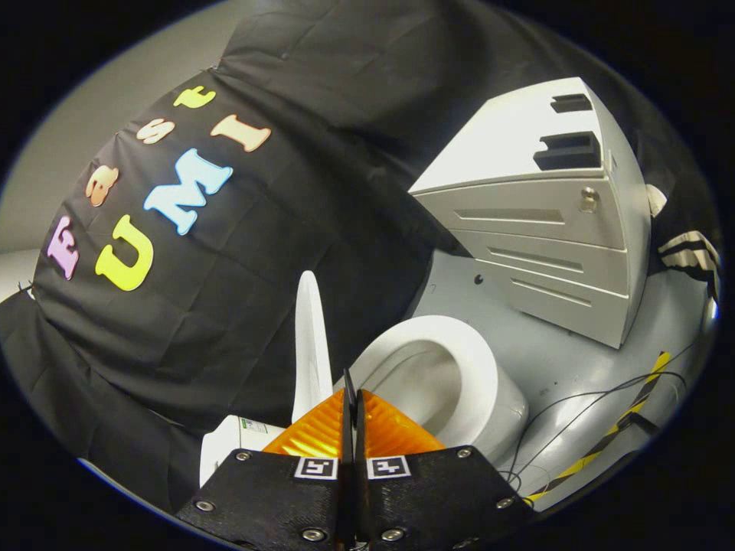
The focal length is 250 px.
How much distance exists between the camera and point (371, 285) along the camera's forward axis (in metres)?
1.096

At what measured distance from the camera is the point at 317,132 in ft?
3.020

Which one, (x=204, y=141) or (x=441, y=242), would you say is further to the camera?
(x=441, y=242)

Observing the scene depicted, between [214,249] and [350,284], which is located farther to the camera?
[350,284]

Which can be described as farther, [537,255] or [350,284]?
[350,284]

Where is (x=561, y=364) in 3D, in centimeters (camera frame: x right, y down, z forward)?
(48.2, 24.2, 44.1)

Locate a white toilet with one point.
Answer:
(473,398)

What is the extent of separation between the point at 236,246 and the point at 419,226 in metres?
0.831

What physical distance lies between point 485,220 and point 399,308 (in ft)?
2.745

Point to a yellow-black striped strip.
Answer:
(615, 431)

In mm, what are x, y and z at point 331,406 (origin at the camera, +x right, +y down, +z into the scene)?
(-18, 78, 113)

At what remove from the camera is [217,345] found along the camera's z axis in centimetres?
83.8

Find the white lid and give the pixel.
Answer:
[311, 344]

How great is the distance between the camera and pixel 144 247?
0.722 m

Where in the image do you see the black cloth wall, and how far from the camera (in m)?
[320, 191], 0.996 m

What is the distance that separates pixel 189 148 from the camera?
75.8cm

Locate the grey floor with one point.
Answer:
(565,366)

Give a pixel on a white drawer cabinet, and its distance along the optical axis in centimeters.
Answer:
(541, 222), 26.4 centimeters

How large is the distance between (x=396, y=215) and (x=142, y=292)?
121.9 centimetres

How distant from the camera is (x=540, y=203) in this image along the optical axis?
0.236 metres

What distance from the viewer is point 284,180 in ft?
3.065

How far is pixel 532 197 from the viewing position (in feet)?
0.783

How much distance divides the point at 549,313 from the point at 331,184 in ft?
3.181
